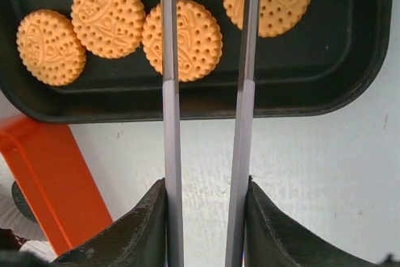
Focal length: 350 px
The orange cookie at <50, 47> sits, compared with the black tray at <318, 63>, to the left in the photo.
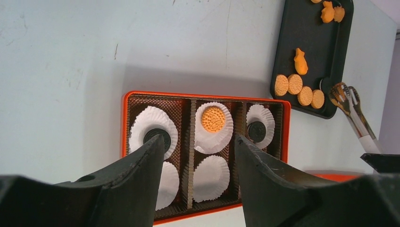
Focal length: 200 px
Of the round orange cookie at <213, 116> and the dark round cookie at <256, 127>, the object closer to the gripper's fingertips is the round orange cookie.
